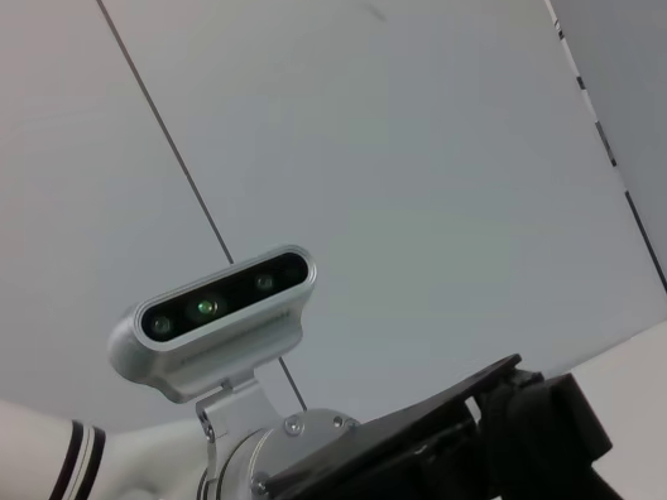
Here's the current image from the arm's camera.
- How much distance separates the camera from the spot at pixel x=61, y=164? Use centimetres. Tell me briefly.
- 75.8 cm from the camera.
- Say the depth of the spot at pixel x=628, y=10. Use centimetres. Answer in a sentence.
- That's 67.8 cm.
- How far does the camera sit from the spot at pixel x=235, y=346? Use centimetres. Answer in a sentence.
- The camera is 33.9 cm from the spot at pixel x=235, y=346.
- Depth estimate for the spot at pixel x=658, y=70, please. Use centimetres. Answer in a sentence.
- It's about 67.7 cm away.
